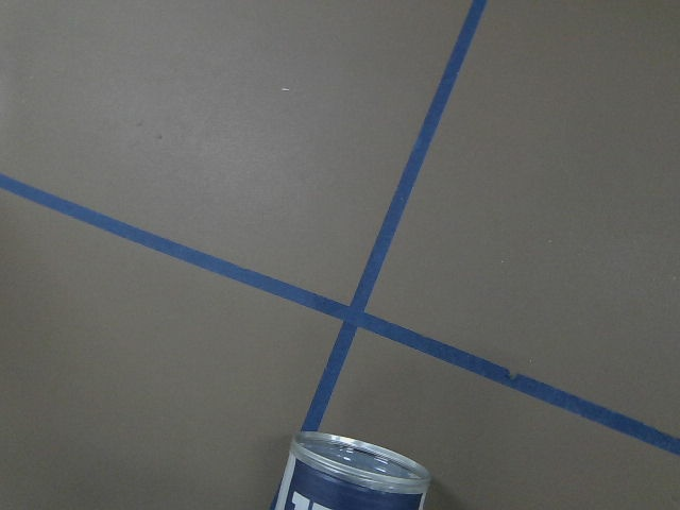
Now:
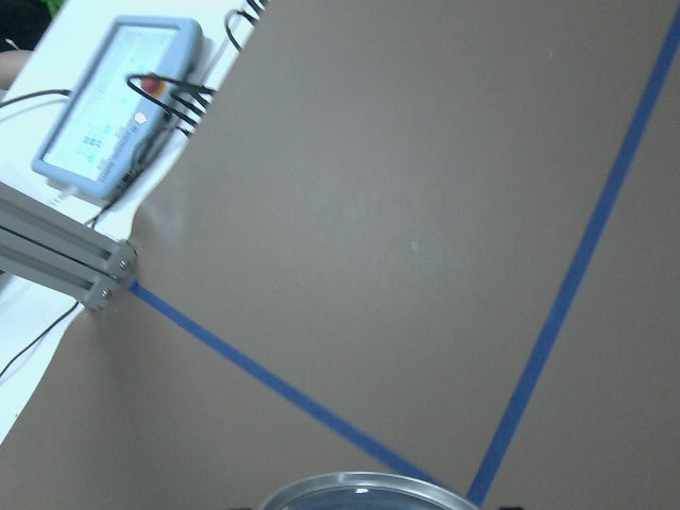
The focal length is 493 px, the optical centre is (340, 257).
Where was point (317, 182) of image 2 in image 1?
[184, 45]
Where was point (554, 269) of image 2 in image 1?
[420, 128]
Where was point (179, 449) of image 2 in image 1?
[40, 331]
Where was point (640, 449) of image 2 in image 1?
[488, 271]
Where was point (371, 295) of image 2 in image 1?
[250, 159]
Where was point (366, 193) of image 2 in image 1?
[239, 58]
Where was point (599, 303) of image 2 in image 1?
[457, 155]
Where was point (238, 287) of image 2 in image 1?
[98, 157]
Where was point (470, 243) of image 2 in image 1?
[345, 106]
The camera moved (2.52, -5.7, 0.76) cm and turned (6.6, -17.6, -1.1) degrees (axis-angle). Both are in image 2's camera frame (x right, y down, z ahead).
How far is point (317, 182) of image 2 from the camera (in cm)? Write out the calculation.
In image 1: (184, 45)
Lens distortion: small
Without the rotation = (184, 45) rotated by (-6.6, 17.6, 1.1) degrees = (347, 116)
Disparity in y = 116 − 182 = -66 px
Pixels from centre = 116 − 257 = -141 px
Depth = (focal length × move down − pixels from centre × move ahead) ÷ disparity = (493 × (-5.7) − (-141) × 0.76) ÷ (-66) = (-2810.1 − (-107.16)) ÷ (-66) = -2702.94 ÷ (-66) = 41.0 cm
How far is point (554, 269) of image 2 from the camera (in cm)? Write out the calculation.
In image 1: (420, 128)
Lens distortion: small
Without the rotation = (420, 128) rotated by (-6.6, 17.6, 1.1) degrees = (587, 181)
Disparity in y = 181 − 269 = -88 px
Pixels from centre = 181 − 257 = -76 px
Depth = (focal length × move down − pixels from centre × move ahead) ÷ disparity = (493 × (-5.7) − (-76) × 0.76) ÷ (-88) = (-2810.1 − (-57.76)) ÷ (-88) = -2752.34 ÷ (-88) = 31.3 cm
